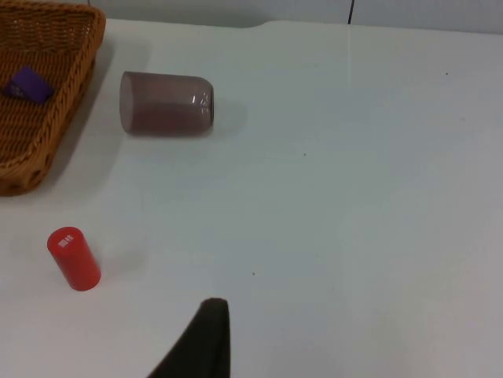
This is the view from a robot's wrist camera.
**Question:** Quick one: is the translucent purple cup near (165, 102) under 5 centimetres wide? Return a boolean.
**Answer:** false

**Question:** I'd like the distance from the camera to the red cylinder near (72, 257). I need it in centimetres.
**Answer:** 38.6 centimetres

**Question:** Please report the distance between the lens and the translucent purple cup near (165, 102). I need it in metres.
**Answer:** 0.515 metres

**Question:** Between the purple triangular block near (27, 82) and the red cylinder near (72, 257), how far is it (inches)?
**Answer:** 11.3 inches

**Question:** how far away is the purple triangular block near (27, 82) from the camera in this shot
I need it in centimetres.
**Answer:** 56.9 centimetres

